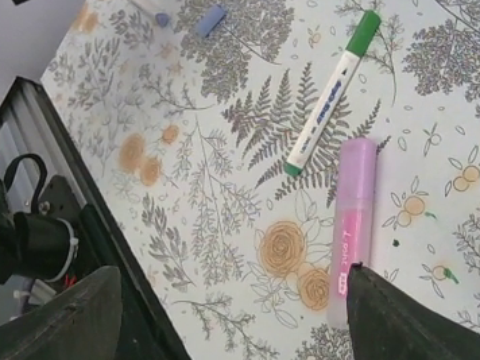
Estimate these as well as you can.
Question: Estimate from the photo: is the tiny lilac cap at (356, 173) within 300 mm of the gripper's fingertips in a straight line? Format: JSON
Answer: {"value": true}

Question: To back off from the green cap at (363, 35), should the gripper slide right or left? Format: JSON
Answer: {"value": "left"}

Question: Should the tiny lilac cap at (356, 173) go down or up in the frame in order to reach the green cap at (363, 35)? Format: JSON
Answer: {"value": "up"}

